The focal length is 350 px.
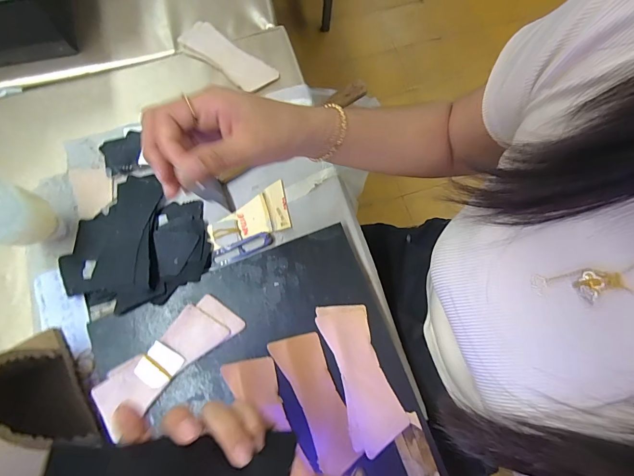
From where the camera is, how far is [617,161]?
0.170 metres

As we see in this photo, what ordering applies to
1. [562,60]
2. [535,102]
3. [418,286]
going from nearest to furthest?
[562,60]
[535,102]
[418,286]

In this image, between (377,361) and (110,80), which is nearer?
(377,361)

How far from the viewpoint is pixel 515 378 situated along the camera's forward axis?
230 mm

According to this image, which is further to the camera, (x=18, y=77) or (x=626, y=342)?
(x=18, y=77)

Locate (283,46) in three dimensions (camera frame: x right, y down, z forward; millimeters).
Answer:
(-48, -275, 508)

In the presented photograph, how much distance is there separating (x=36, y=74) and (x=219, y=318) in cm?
42.6

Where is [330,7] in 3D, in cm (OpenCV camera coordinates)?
(5.2, -88.1, 134.8)

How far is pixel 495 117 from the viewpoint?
0.285 metres

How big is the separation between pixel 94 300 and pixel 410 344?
0.378 meters

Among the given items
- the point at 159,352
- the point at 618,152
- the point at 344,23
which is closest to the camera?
the point at 618,152

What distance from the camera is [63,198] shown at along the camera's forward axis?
1.437 ft

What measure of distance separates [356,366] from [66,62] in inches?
21.84

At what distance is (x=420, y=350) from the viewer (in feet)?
1.397

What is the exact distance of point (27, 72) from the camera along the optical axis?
47.9cm

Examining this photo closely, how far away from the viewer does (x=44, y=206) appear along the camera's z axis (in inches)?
14.73

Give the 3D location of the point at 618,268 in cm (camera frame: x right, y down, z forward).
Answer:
(15.2, 1.5, 17.8)

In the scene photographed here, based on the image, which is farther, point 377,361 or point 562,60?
point 377,361

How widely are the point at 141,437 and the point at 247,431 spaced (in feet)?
0.215

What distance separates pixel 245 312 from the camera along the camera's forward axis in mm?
392

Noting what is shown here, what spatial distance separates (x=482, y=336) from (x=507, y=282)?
4.7 cm

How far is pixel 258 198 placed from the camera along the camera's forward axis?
442 mm

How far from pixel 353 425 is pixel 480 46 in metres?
1.607
